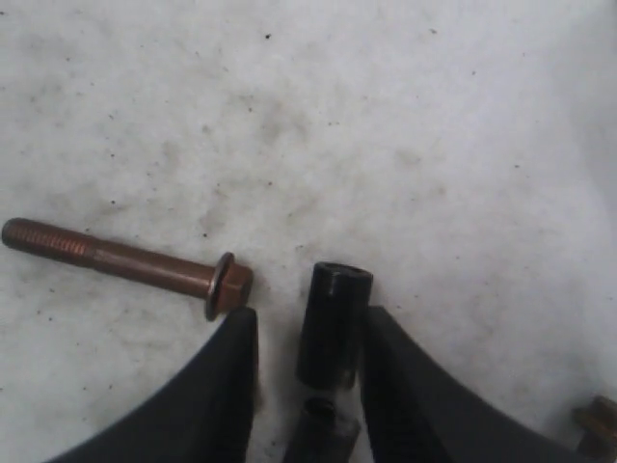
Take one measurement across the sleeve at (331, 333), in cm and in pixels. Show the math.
Actual size ≈ 3.5 cm
Edges: (321, 390), (344, 265)
Size in pixels = sqrt((344 - 321)^2 + (390 - 265)^2) = 127 px
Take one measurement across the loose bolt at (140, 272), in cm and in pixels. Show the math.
Actual size ≈ 6.5 cm
Edges: (35, 255), (249, 291)
Size in pixels = sqrt((249 - 35)^2 + (291 - 255)^2) = 217 px
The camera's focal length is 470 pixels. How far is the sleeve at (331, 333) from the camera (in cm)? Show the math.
Distance = focal length * actual size / size in pixels = 470 * 3.5 / 127 = 13.0 cm
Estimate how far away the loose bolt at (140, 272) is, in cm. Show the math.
Distance = focal length * actual size / size in pixels = 470 * 6.5 / 217 = 14.1 cm
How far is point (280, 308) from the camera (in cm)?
14.7
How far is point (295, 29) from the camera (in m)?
0.145
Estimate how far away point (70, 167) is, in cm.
14.6
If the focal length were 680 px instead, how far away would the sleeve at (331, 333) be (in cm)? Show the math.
Distance = focal length * actual size / size in pixels = 680 * 3.5 / 127 = 18.7 cm
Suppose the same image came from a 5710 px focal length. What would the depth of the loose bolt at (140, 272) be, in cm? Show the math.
Distance = focal length * actual size / size in pixels = 5710 * 6.5 / 217 = 171.0 cm
